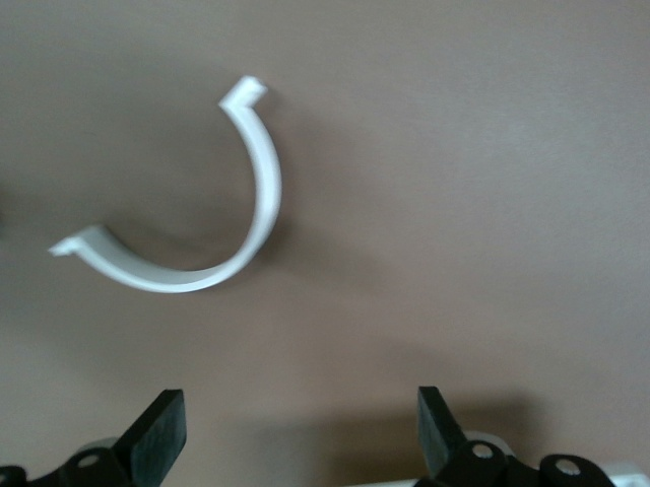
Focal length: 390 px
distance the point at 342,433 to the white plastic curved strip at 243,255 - 0.186m
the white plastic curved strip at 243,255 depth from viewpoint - 0.277m
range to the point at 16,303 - 0.326m
